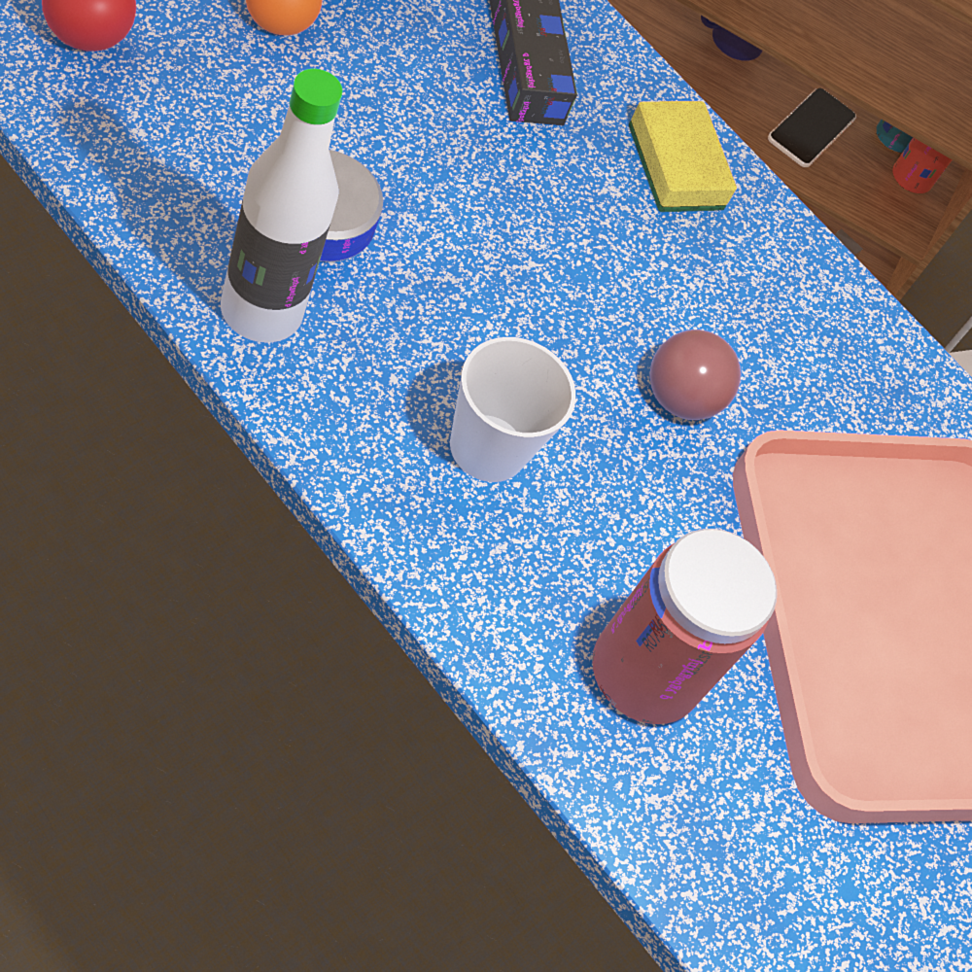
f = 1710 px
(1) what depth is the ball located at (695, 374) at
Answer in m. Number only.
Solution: 1.23
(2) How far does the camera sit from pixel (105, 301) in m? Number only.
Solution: 2.33
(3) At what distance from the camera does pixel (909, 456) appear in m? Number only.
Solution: 1.31
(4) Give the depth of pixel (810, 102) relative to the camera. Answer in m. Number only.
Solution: 2.58
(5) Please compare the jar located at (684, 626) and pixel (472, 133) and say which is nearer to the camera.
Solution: jar located at (684, 626)
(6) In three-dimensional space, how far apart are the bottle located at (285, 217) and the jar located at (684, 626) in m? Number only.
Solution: 0.36
